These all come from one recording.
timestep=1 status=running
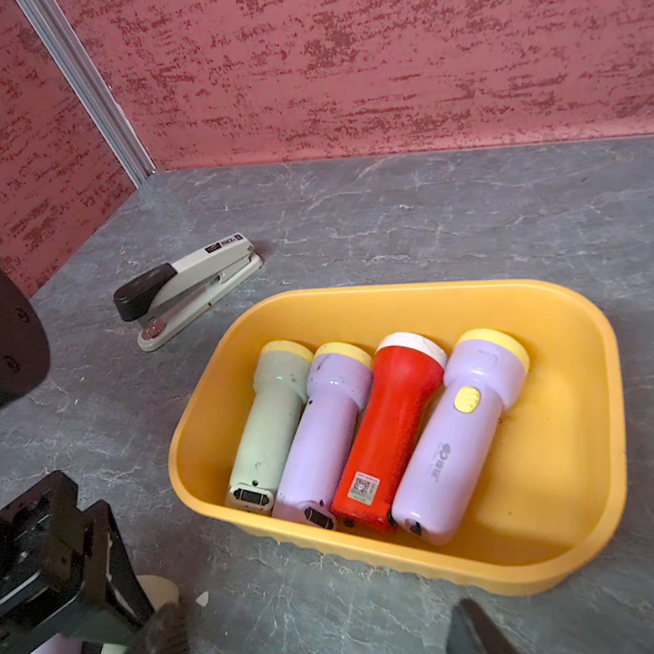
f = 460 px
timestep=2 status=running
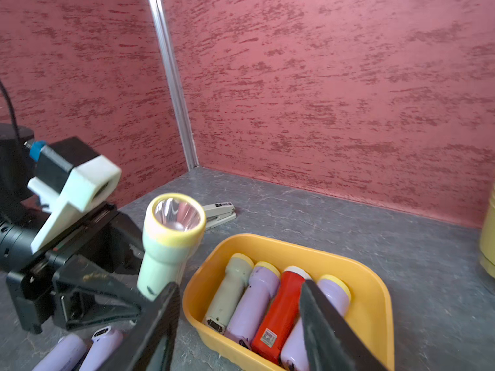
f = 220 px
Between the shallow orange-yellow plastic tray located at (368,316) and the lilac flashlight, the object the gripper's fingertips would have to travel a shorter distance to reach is the lilac flashlight.
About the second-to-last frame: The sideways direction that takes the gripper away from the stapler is right.
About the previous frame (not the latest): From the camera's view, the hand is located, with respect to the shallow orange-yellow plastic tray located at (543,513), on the left.
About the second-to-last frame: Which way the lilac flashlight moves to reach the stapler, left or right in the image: left.
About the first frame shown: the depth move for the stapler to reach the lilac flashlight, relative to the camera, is closer
